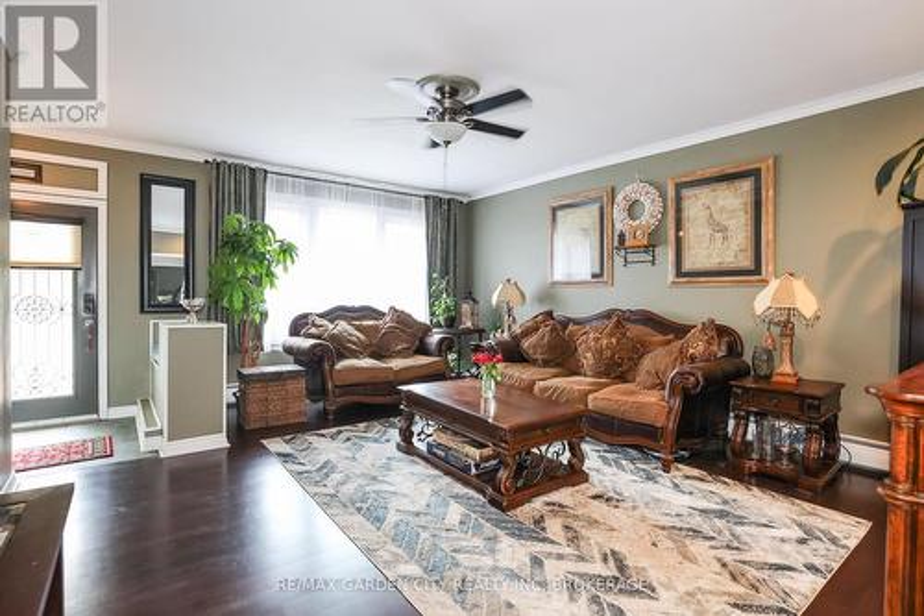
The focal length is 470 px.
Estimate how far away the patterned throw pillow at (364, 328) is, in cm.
548.8
